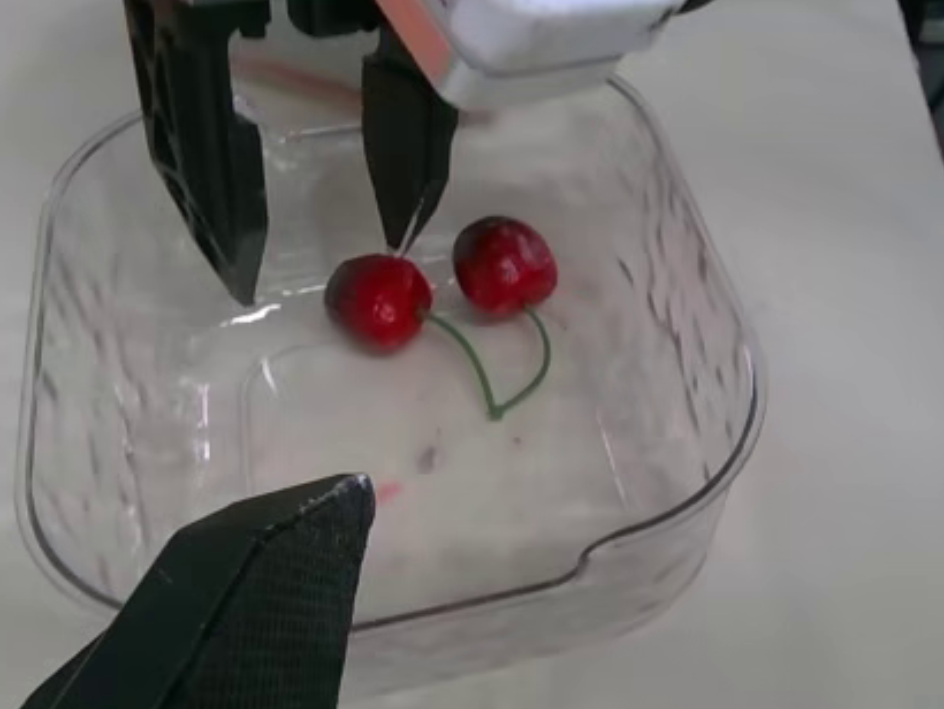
[request] Any idea how wide the cherry located at (x=378, y=293) is? In m, please.
[reply] 0.029 m
